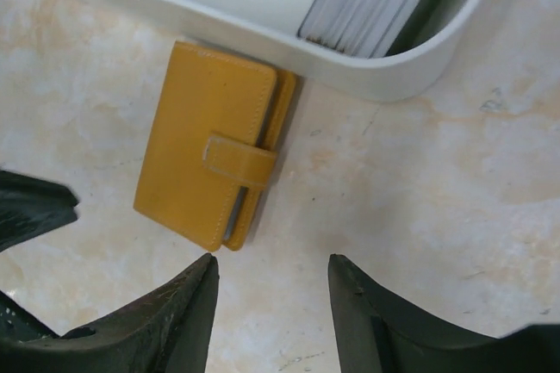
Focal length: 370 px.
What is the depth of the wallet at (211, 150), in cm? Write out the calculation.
Actual size ≈ 10.3 cm
Endpoints: (188, 238), (237, 56)
Apparent size = √((237 - 188)² + (238 - 56)²) = 188 px
Distance from the camera = focal length · actual size / apparent size = 370 · 10.3 / 188 = 20.3 cm
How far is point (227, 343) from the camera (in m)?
0.237
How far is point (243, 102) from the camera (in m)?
0.195
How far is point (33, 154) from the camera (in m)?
0.280
